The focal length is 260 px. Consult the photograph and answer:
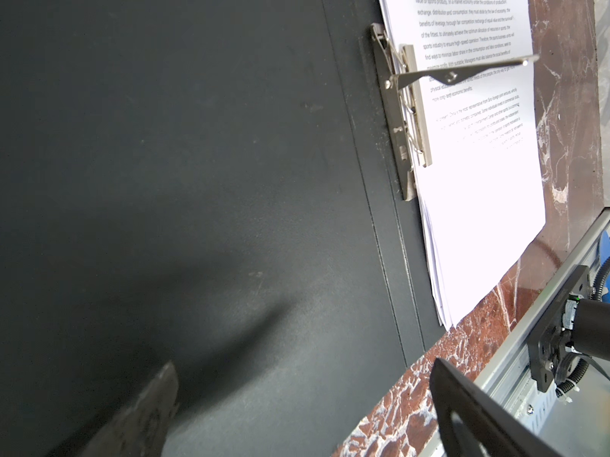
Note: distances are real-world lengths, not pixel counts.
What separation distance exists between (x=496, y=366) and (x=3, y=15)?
14.74 inches

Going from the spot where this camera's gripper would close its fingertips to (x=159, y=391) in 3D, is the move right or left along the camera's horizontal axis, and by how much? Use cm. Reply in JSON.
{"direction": "left", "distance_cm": 4.6}

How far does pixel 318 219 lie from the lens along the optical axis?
5.27 inches

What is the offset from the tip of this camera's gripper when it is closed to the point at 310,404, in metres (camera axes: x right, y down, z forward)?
(0.005, 0.036, 0.040)

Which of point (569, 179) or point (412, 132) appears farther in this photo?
point (569, 179)

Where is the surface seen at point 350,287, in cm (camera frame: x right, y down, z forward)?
(2.6, 3.1, 14.7)

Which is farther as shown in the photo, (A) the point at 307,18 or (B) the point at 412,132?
(B) the point at 412,132

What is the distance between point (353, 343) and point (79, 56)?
0.167 meters

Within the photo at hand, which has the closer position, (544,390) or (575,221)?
(544,390)

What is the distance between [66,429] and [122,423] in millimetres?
36

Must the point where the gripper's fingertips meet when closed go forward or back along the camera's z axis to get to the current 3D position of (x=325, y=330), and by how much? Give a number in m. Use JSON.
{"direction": "forward", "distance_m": 0.044}

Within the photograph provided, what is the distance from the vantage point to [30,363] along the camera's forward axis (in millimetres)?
78

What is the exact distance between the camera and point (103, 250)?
0.286 ft

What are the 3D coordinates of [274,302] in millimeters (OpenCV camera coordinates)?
(-15, 33, 122)

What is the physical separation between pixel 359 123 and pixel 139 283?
5.12 inches

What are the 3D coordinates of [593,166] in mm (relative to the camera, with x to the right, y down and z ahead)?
(470, -95, 423)

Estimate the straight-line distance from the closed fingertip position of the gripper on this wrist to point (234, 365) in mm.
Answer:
35

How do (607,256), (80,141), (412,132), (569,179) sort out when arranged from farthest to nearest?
(607,256) → (569,179) → (412,132) → (80,141)

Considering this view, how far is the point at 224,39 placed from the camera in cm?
10.6

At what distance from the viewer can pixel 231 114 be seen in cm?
10.9

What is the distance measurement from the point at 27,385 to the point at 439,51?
10.30 inches

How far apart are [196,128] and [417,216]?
14.5 centimetres

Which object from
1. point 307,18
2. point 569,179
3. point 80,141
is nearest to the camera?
point 80,141

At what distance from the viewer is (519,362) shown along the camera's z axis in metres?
0.278

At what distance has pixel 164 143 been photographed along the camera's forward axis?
9.6cm

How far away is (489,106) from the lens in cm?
22.2

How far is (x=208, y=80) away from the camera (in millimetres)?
103
